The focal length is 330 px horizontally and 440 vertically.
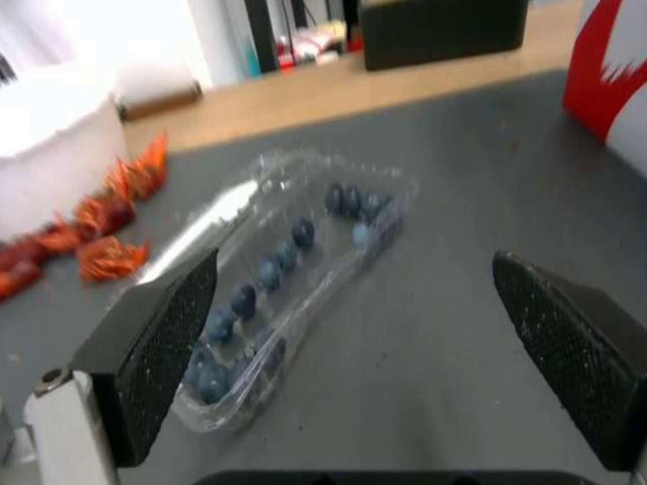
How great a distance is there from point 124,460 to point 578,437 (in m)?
0.186

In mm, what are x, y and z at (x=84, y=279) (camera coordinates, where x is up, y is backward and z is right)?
(-27, -318, -230)

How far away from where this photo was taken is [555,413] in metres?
0.163

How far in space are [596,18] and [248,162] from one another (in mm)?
361

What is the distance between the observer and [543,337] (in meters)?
0.092

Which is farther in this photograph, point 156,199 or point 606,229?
point 156,199

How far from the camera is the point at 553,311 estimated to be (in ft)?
0.285

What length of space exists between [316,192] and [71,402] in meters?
0.286

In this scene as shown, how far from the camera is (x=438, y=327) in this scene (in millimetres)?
210

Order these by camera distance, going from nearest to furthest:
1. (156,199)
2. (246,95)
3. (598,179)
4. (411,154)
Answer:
(598,179) → (411,154) → (156,199) → (246,95)

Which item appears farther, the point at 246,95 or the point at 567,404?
the point at 246,95

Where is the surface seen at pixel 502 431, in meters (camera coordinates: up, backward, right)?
(-0.071, -0.163, 0.089)

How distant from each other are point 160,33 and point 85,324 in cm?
47.6

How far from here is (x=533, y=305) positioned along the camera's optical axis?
0.314 feet

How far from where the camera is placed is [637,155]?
24.4 cm

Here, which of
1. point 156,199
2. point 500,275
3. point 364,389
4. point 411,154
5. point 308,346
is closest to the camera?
point 500,275

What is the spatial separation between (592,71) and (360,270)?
23.7 cm

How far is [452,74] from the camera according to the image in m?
0.460

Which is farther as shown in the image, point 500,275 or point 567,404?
point 500,275

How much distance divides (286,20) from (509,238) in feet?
3.358

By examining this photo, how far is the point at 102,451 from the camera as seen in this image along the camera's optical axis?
0.061 metres

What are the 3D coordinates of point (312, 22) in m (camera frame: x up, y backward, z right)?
(0.742, -1.488, -0.052)

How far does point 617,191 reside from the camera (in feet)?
0.813
